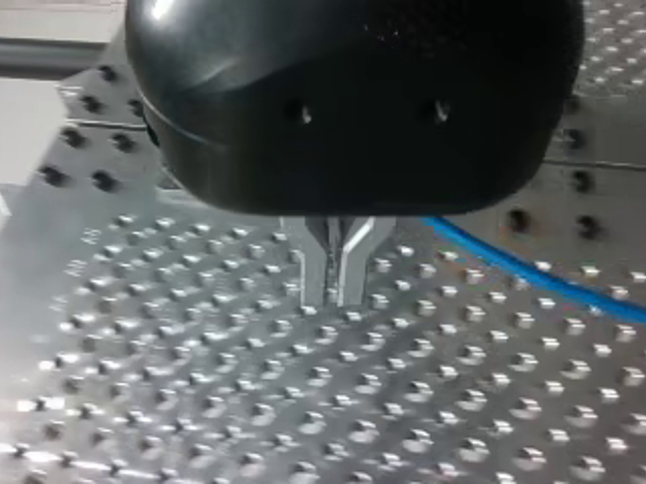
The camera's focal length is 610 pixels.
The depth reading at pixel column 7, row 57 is 45.4 cm.
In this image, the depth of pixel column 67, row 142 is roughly 34.1 cm.
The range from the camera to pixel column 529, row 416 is 23.7 cm.
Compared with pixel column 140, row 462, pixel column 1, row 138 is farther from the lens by 113.4 cm.
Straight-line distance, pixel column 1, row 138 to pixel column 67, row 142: 118.9 cm.
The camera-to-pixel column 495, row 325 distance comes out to 26.3 cm.
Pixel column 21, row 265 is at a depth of 28.9 cm.
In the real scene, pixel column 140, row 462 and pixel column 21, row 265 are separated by 12.2 cm, point to point.
